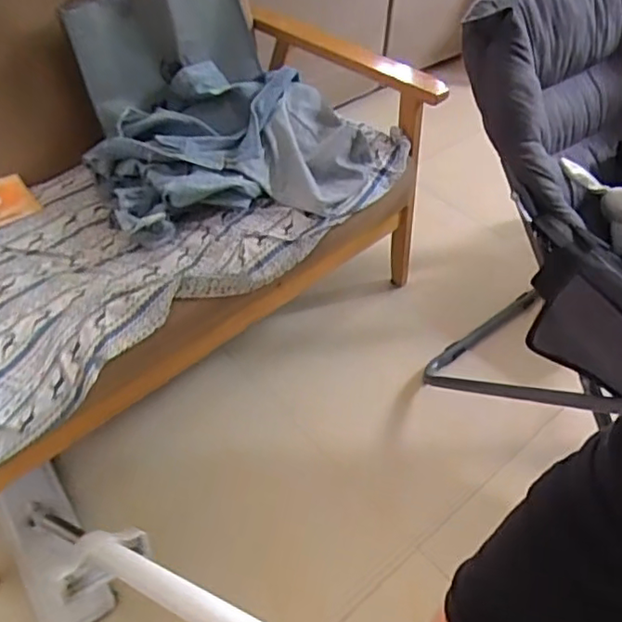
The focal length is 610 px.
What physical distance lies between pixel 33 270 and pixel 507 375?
94.2cm

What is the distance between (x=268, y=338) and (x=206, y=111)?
1.589 ft

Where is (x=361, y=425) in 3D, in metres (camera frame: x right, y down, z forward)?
(0.104, 0.236, 1.246)

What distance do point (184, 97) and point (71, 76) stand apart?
1.042ft

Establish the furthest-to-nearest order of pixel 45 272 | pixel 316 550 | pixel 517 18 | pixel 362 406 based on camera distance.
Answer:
pixel 362 406
pixel 316 550
pixel 45 272
pixel 517 18

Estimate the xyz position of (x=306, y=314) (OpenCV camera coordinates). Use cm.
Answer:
(-1.0, 0.8, 143.5)

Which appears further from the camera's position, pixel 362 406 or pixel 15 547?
pixel 362 406

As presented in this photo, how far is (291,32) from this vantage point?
4.398 ft

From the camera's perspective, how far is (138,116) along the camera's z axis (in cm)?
114.8

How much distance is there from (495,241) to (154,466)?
3.315 ft

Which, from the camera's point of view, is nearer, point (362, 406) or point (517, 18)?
point (517, 18)

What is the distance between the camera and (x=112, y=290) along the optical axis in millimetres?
962

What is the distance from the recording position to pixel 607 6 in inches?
36.59

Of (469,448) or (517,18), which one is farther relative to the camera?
(469,448)

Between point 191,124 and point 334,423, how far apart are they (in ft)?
2.142

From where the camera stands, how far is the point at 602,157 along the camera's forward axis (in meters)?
1.010

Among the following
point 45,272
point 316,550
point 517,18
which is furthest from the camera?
point 316,550

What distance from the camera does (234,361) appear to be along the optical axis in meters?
1.263

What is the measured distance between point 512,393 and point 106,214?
795 mm

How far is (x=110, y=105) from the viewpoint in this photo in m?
1.189

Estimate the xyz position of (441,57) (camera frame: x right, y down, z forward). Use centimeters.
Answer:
(51.4, -100.1, 238.8)

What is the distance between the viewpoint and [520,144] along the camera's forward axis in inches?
32.79

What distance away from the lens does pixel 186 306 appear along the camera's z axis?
0.991 meters
